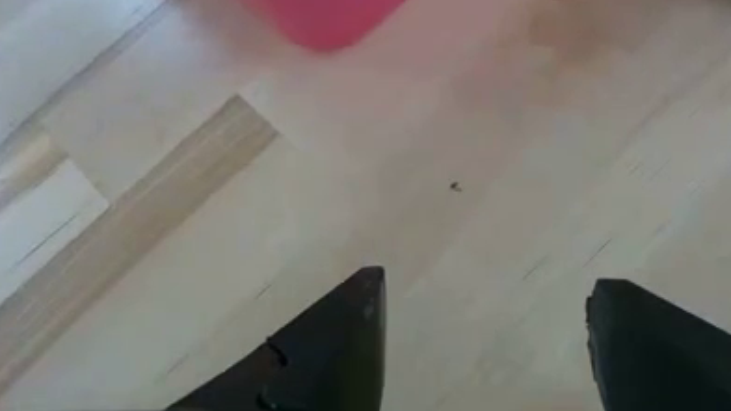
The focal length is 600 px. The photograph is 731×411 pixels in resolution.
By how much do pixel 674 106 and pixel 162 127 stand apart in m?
0.16

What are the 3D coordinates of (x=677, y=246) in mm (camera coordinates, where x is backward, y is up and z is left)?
(-162, -12, -89)

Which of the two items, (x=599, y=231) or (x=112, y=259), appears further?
(x=112, y=259)

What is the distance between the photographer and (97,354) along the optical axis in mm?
186

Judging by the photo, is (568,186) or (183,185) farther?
(183,185)

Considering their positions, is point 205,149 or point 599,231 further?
point 205,149

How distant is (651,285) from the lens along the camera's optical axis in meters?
0.16

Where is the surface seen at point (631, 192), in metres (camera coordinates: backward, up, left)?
(-0.169, 0.004, -0.078)

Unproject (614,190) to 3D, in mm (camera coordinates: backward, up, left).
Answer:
(-170, 4, -74)

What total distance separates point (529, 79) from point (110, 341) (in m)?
0.15

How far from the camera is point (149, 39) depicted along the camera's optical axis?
0.719 ft

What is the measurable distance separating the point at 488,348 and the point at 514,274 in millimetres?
22

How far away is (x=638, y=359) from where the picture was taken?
0.08 meters

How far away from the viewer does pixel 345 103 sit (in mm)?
197

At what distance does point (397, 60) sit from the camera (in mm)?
198

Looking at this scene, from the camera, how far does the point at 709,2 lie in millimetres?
183

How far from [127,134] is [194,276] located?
5.6 cm

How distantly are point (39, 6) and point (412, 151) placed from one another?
15.2 cm

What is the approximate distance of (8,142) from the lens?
216mm

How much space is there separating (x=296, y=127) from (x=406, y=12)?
54 mm

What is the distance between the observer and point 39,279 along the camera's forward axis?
0.647 ft
